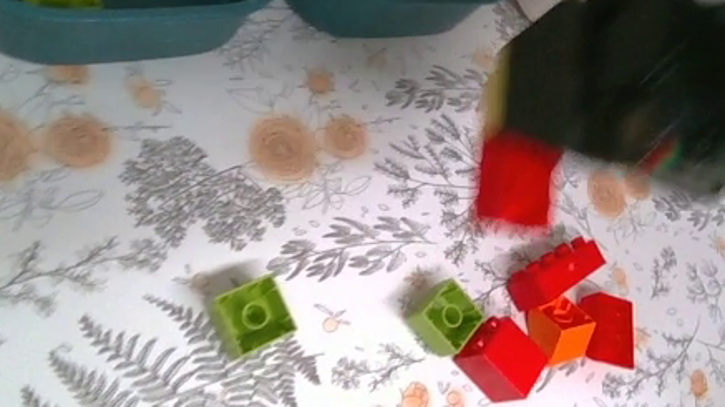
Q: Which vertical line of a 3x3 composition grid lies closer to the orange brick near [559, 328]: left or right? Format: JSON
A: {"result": "right"}
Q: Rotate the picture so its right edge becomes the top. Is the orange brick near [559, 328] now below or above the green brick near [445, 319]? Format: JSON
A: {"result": "above"}
